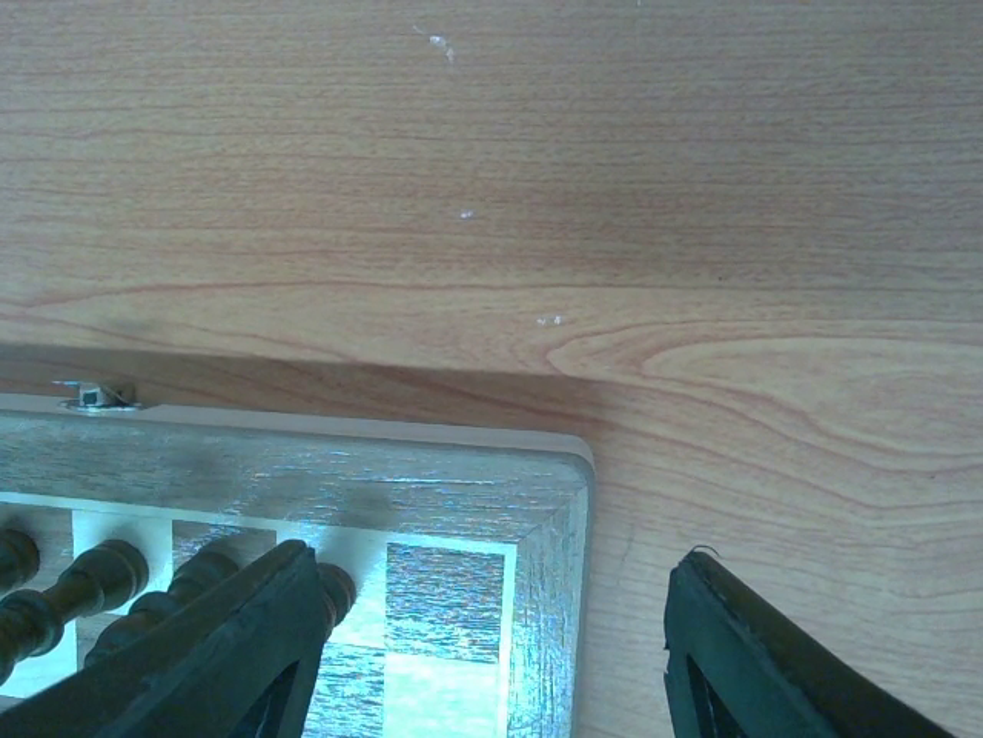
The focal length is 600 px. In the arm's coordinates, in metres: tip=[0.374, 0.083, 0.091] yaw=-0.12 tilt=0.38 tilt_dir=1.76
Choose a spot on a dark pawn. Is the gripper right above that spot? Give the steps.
Dark pawn: at (206, 568)
Spot straight below the gripper: (526, 484)
Offset right in the picture: about -0.084 m
Offset up in the picture: about -0.025 m
Picture right, in the arm's axes = (cos(yaw), sin(yaw)) = (cos(-0.12), sin(-0.12)) = (0.993, -0.120)
Picture up, in the arm's axes = (-sin(yaw), cos(yaw)) = (0.120, 0.993)
Move = offset right * picture right + offset up * picture up = -0.084 * (0.993, -0.120) + (-0.025) * (0.120, 0.993) = (-0.086, -0.015) m
Target = tip + move = (0.374, 0.083) + (-0.086, -0.015) = (0.288, 0.068) m
Distance to move = sqrt((-0.086)^2 + (-0.015)^2) = 0.087 m
Lined up (within 0.02 m)? 0.087 >= 0.02, so no
